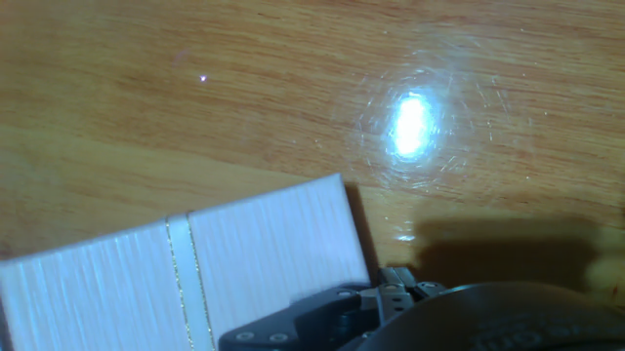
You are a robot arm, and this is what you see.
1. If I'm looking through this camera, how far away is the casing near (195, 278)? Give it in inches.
6.8 inches
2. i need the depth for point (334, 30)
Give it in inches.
10.3 inches
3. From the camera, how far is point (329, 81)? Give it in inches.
10.3 inches
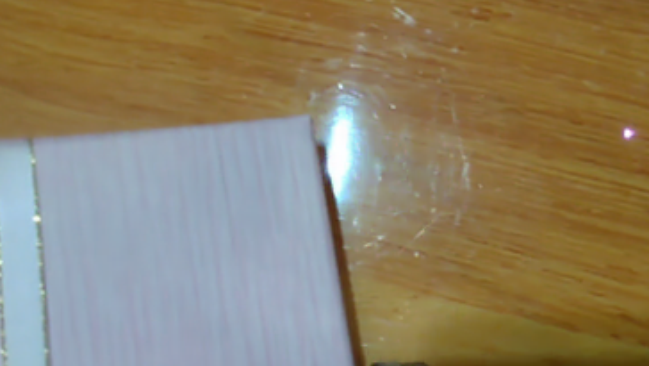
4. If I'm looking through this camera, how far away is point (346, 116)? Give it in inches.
9.4 inches
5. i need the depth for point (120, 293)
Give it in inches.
7.6 inches
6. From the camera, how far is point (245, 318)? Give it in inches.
7.7 inches
